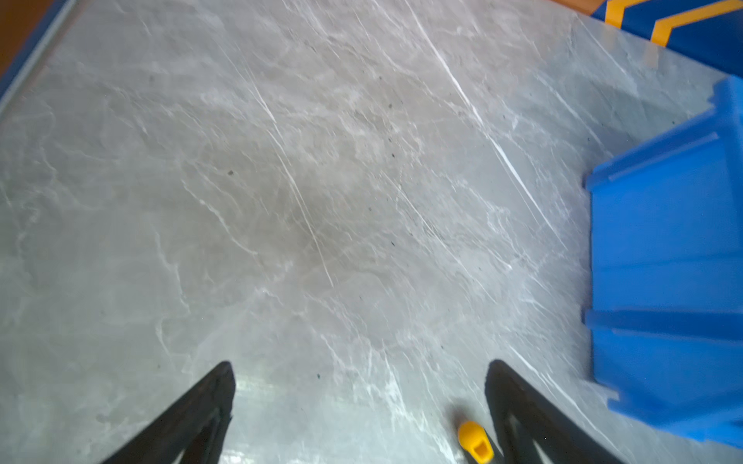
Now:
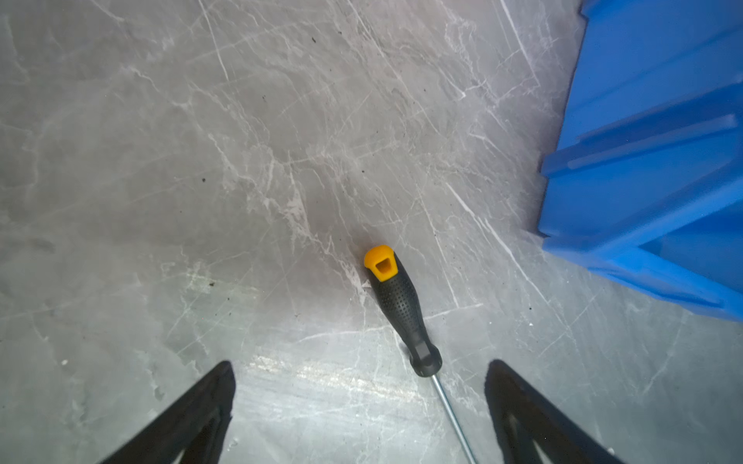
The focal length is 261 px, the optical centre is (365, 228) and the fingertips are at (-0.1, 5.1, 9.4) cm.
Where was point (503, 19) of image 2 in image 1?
[528, 201]
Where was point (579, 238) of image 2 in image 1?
[645, 412]
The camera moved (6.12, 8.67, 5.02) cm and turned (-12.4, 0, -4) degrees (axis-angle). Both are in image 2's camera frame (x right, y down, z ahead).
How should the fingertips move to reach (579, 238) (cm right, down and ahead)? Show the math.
Match in image 1: (645, 412)
Lens distortion: small, but non-square pixels can throw off triangulation
Depth ≈ 15.9 cm
Right of the camera = (x - centre x) * depth / focal length = (579 - 365) * 15.9 / 261 = 13.0 cm
Down from the camera = (y - centre y) * depth / focal length = (238 - 228) * 15.9 / 261 = 0.6 cm
From the fingertips = (right, down, depth) - fingertips = (13.0, 0.6, 15.9) - (-0.1, 5.1, 9.4) = (13.1, -4.5, 6.5) cm
Would closing now pinch that exact spot? no
